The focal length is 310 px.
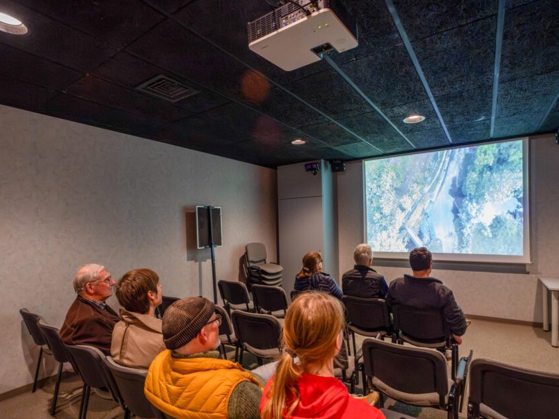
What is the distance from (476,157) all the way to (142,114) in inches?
187

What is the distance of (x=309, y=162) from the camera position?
5.97m

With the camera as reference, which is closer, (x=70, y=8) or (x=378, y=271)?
(x=70, y=8)

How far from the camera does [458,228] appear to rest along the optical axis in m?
5.10

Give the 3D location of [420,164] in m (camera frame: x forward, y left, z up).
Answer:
(5.42, -2.35, 0.76)

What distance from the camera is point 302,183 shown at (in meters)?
6.10

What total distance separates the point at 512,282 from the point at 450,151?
2134 mm

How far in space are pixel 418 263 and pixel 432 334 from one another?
1.90 ft

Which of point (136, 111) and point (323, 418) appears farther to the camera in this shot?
point (136, 111)

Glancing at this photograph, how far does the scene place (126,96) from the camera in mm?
2678

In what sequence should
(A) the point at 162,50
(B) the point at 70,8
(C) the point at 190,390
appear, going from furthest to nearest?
(A) the point at 162,50
(B) the point at 70,8
(C) the point at 190,390

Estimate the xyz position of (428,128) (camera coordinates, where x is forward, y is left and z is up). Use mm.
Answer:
(4075, -1862, 1032)

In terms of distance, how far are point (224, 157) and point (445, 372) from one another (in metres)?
4.37

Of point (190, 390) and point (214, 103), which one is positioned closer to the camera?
point (190, 390)

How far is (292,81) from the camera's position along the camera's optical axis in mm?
2531

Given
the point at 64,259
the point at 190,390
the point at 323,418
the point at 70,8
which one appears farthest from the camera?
the point at 64,259

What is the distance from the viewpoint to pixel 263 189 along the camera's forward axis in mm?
6286

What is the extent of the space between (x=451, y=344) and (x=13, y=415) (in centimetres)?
366

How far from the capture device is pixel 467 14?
1806 millimetres

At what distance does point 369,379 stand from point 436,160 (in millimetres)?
4148

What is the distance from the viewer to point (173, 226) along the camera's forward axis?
173 inches

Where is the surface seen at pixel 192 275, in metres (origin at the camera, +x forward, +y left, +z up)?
(4.66, 1.32, -1.00)

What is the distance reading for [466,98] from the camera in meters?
3.10
